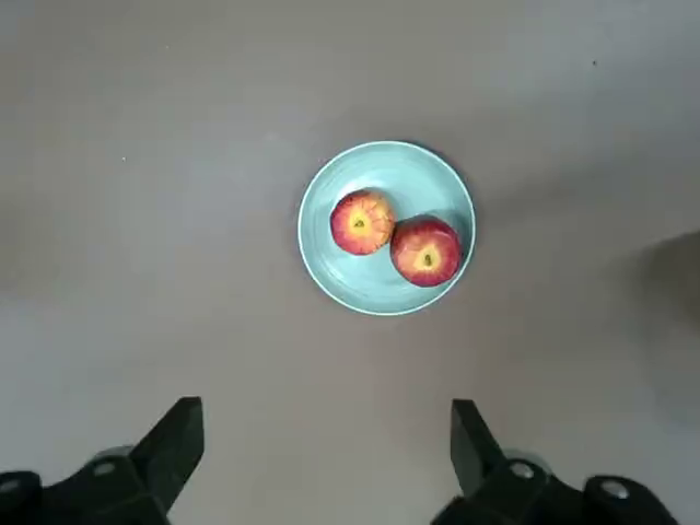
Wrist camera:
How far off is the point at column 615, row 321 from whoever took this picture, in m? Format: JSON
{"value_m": 0.508}
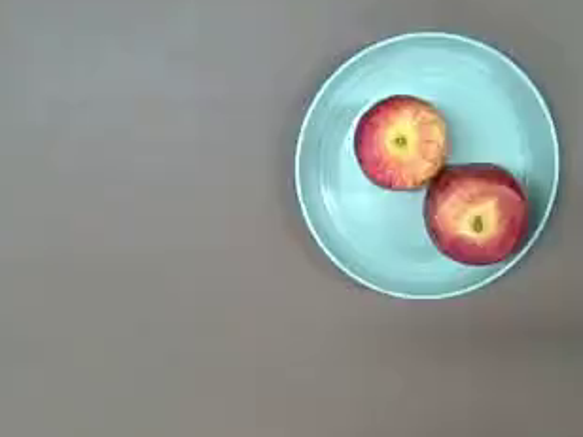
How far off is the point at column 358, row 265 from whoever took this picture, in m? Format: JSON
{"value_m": 0.582}
